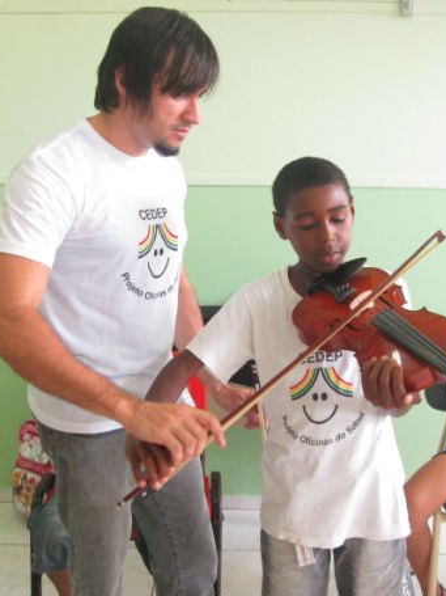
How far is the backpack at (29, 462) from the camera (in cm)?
254.5
